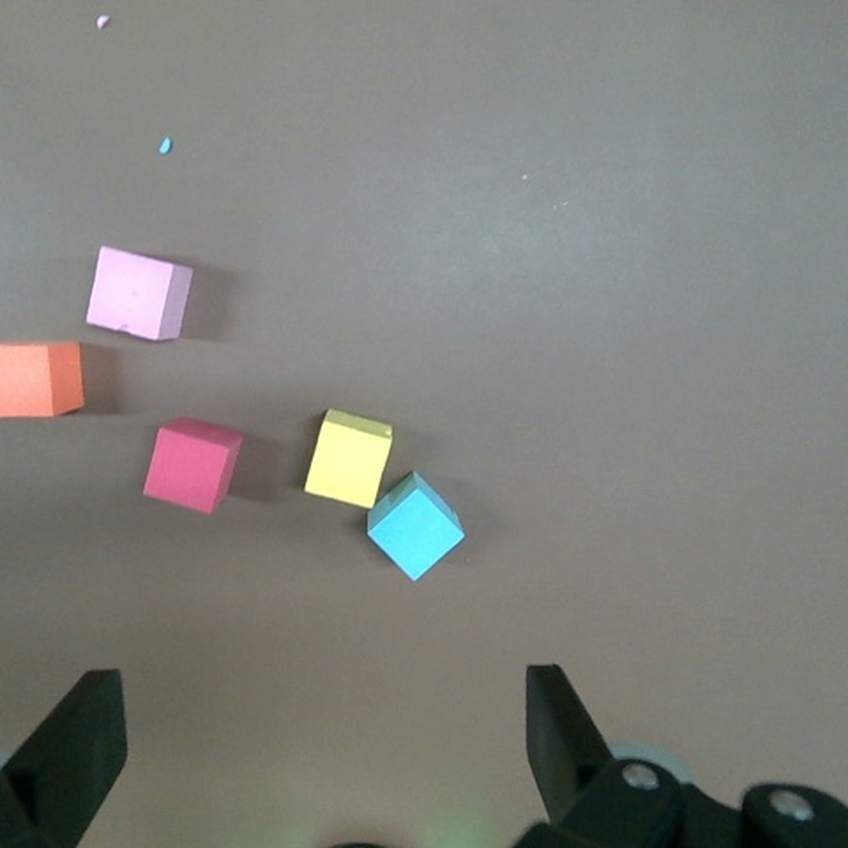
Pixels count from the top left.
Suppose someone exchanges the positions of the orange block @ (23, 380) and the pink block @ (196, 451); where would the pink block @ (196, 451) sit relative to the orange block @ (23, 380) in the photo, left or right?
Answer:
left
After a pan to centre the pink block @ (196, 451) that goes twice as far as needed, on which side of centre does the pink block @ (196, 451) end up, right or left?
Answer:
right
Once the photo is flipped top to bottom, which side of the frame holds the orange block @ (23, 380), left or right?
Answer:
left
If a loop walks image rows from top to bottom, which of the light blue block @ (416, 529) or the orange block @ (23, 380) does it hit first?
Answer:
the orange block
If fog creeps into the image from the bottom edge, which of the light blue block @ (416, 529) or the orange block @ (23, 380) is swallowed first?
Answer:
the light blue block
